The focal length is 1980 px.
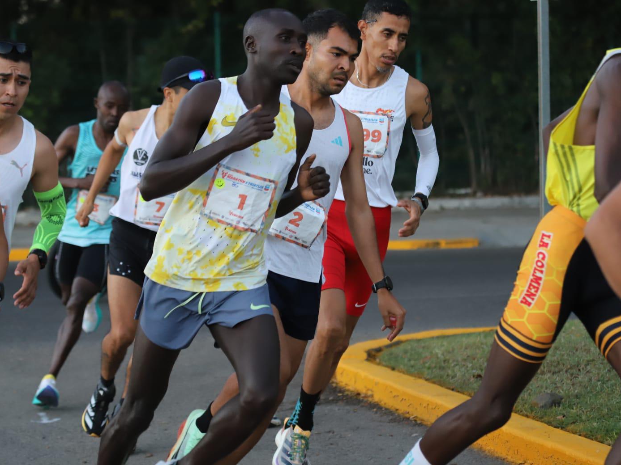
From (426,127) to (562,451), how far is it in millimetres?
3368

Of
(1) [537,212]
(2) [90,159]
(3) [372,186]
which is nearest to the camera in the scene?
(3) [372,186]

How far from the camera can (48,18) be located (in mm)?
34567

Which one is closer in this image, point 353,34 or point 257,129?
point 257,129

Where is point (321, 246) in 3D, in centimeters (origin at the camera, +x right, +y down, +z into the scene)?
(5, 7, 933)

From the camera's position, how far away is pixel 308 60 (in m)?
9.39

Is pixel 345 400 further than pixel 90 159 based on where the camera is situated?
No

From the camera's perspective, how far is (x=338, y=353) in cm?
1086

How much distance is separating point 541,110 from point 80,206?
3.57 m

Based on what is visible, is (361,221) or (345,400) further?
(345,400)

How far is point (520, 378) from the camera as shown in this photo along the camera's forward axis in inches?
278

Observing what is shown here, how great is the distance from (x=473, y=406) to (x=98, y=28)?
2819 centimetres

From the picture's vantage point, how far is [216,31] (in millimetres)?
34939

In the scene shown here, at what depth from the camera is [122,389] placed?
13322mm

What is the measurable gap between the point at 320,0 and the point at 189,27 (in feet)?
8.21

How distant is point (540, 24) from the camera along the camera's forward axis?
11.6m

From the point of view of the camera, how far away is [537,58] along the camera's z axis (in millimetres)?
38308

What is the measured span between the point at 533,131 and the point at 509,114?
0.62m

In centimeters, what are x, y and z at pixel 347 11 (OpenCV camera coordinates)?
(66, -394, 3528)

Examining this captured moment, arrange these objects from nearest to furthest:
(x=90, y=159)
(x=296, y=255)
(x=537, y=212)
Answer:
(x=296, y=255) → (x=90, y=159) → (x=537, y=212)

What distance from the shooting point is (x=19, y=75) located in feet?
31.9

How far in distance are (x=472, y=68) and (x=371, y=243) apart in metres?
27.6

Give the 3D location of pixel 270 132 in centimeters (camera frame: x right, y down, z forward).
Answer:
(-14, -36, 718)
